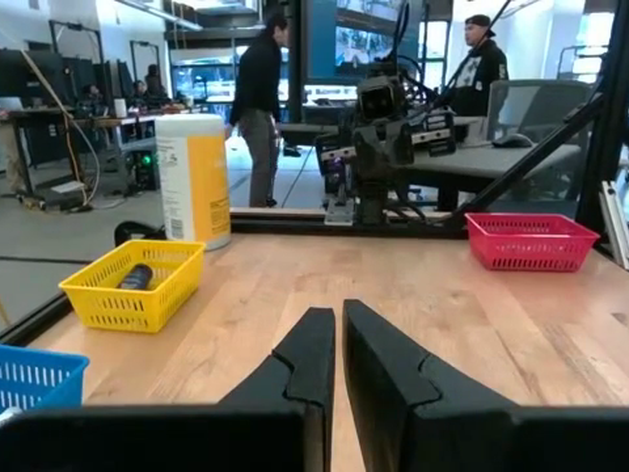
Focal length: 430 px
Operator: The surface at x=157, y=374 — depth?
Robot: 39 centimetres
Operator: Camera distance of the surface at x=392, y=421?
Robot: 7 centimetres
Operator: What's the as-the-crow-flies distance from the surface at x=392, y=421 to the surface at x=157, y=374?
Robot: 37 centimetres
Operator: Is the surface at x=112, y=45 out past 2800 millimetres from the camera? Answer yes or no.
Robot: yes
